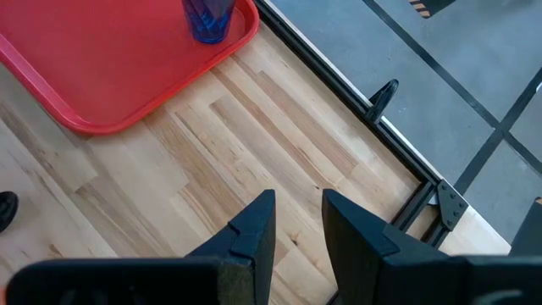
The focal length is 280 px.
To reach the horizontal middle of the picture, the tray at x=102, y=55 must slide right.
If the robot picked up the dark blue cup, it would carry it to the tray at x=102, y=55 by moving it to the left in the frame.
